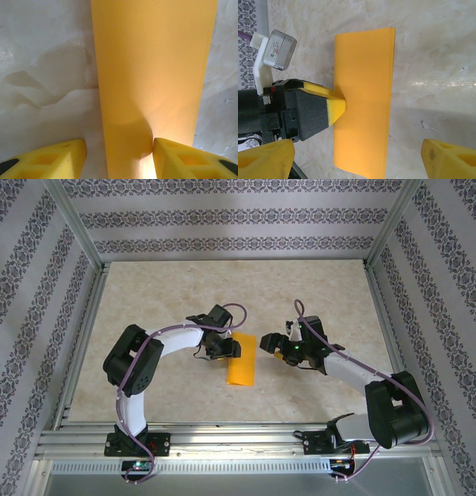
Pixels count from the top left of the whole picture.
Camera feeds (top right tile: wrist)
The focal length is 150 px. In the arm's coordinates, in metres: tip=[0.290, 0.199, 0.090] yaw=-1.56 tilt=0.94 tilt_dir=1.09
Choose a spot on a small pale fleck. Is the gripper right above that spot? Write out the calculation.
Small pale fleck: at (426, 125)
Spot straight below the gripper: (419, 123)
Error right in the image ≈ 0.007 m
Error up in the image ≈ -0.001 m
Image right, in the arm's axes = (cos(yaw), sin(yaw)) = (cos(-1.56), sin(-1.56)) = (0.011, -1.000)
Image up, in the arm's axes = (-sin(yaw), cos(yaw)) = (1.000, 0.011)
Move = error right · image right + error up · image up = 0.007 · (0.011, -1.000) + (-0.001) · (1.000, 0.011) = (-0.001, -0.007) m
Target = tip + move = (0.290, 0.199) + (-0.001, -0.007) = (0.289, 0.192) m
Distance to move = √((-0.001)² + (-0.007)²) = 0.007 m
Lined up (within 0.02 m)? 0.007 < 0.02, so yes
